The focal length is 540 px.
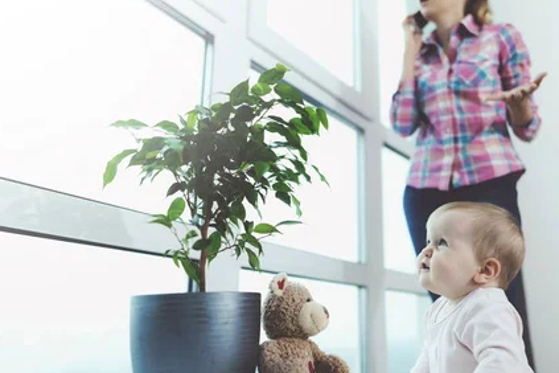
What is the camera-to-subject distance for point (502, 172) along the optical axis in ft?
4.99

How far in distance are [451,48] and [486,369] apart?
1.20 meters

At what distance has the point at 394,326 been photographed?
2.04 meters

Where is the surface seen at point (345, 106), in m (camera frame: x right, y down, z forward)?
(0.22, -0.26, 1.77)

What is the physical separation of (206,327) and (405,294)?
1591 mm

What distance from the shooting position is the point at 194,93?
126 centimetres

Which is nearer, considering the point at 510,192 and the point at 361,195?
the point at 510,192

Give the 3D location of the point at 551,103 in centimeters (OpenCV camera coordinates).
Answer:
(122, -37, 237)

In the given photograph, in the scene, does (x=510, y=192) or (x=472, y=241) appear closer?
(x=472, y=241)

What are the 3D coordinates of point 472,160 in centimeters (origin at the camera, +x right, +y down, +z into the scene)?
(56, -8, 155)

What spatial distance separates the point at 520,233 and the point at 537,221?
150 cm

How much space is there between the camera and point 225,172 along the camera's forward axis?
789 millimetres

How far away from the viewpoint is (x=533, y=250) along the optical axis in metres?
2.31

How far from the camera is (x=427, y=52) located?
176 centimetres

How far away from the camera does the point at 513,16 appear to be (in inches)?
99.9

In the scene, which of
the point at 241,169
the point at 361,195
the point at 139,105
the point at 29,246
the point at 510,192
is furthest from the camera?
the point at 361,195

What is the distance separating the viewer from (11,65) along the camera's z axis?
3.18 feet

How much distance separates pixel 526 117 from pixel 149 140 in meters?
1.21

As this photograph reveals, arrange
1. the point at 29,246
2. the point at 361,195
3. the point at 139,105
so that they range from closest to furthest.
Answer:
the point at 29,246 < the point at 139,105 < the point at 361,195

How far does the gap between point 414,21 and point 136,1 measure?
99 cm

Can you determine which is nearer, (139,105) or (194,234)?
(194,234)

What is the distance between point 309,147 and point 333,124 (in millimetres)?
180

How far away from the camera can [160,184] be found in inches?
46.3
